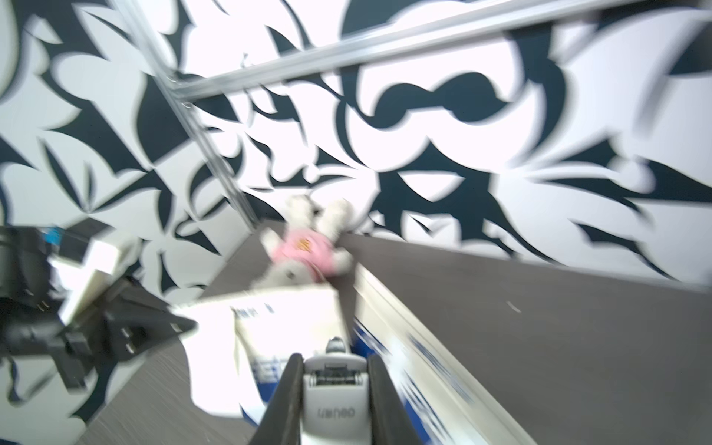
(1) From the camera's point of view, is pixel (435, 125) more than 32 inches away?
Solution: nope
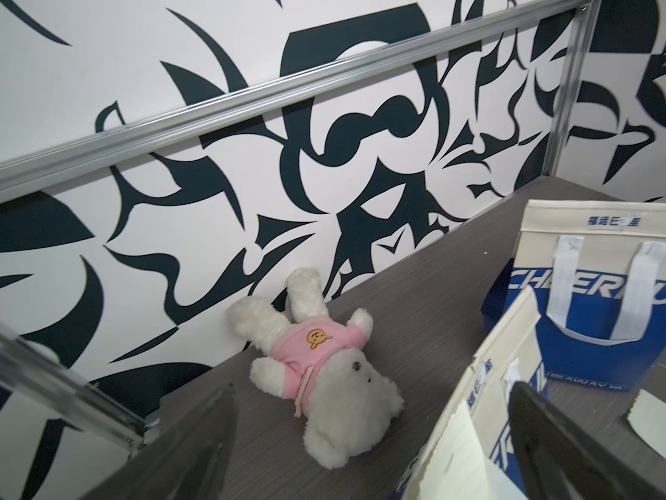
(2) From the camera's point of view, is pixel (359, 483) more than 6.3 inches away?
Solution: yep
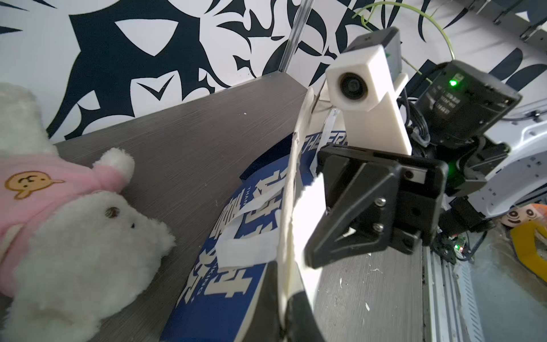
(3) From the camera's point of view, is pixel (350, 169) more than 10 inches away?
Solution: nope
